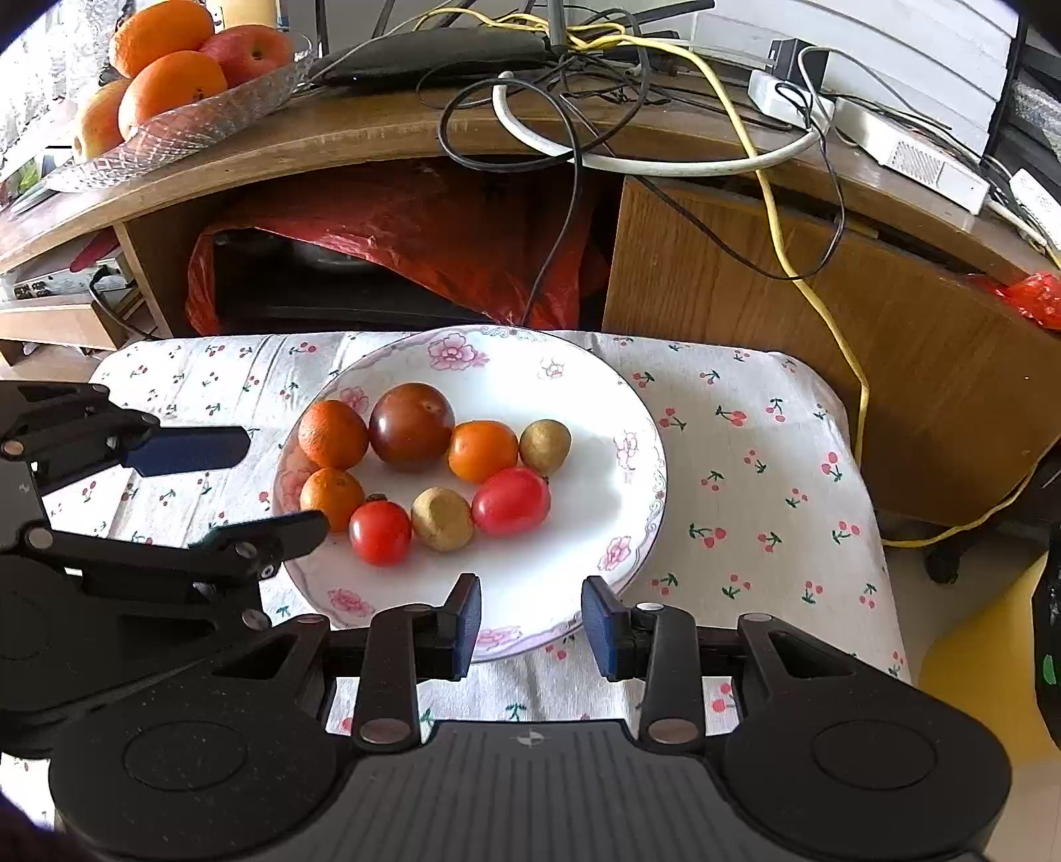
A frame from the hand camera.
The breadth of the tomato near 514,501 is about 34 mm.
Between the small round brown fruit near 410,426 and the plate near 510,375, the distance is 70 mm.
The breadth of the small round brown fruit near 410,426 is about 40 mm.
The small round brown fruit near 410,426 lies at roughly 221 mm from the camera.
